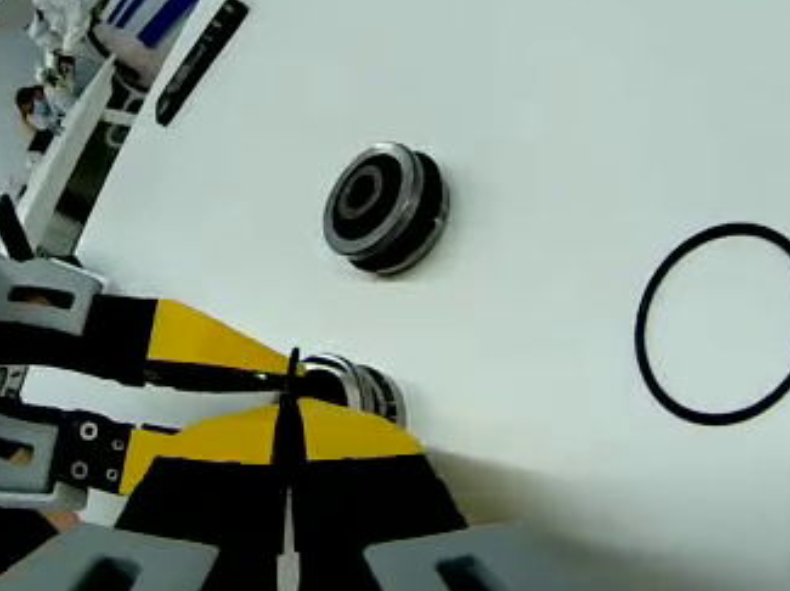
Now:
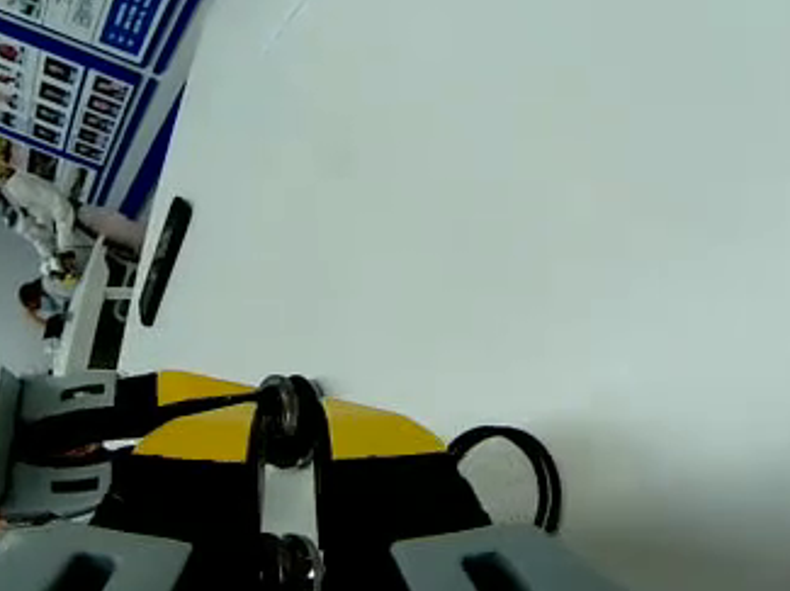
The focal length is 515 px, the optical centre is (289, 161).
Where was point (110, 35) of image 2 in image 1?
out of view
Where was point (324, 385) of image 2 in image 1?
[453, 177]
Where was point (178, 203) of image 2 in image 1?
[235, 2]
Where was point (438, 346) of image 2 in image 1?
[658, 132]
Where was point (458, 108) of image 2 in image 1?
out of view
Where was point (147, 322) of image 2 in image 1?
[163, 122]
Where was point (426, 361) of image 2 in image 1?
[638, 148]
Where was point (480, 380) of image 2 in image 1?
[723, 174]
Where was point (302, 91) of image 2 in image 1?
out of view
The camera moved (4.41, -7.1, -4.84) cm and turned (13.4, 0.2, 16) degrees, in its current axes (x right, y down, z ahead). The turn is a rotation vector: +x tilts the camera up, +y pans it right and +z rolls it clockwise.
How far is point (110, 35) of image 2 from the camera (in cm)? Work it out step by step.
Same point in image 1: out of view, so can't triangulate
Depth ≈ 268.3 cm
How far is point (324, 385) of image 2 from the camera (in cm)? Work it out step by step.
Same point in image 1: (453, 177)
Lens distortion: too large to triangulate
Depth ≈ 21.3 cm
